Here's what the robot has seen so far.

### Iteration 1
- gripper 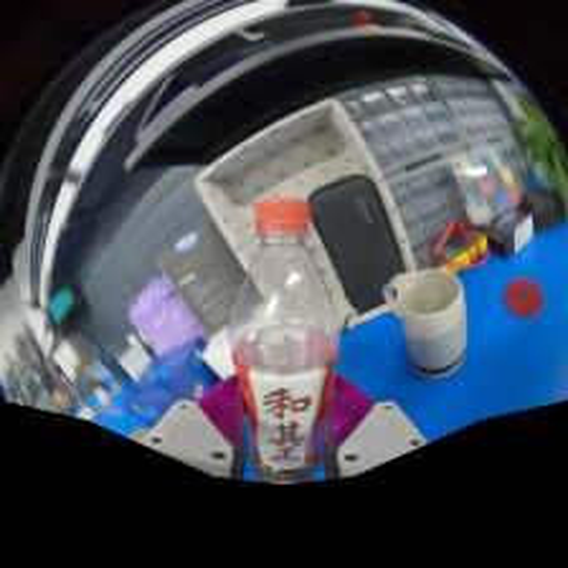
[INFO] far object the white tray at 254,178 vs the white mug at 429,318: white tray
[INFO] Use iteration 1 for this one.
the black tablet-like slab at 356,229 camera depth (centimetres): 39.3
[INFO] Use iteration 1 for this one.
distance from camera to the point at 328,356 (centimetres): 9.4

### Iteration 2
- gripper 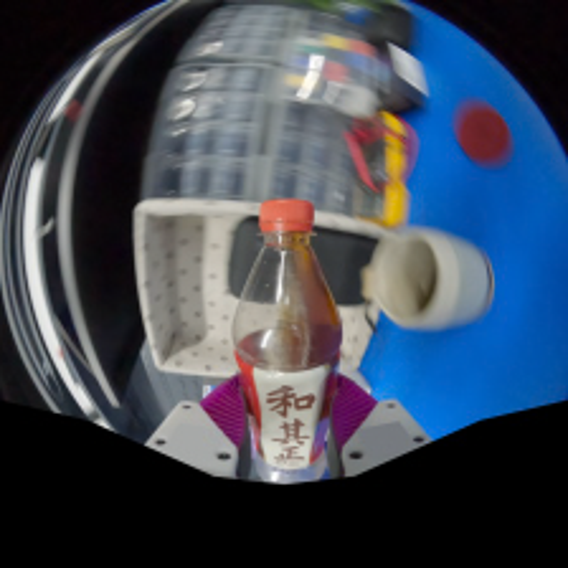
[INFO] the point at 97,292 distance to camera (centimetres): 30.0
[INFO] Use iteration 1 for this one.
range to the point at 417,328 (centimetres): 23.5
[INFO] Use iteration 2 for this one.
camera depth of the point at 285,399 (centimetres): 9.3
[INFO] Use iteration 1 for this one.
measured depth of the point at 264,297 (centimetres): 9.2
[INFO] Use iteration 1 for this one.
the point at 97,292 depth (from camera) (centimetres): 107.0
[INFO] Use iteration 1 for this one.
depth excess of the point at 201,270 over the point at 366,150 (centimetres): 19.8
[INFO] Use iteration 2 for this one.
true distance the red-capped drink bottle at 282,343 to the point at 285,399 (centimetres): 2.9
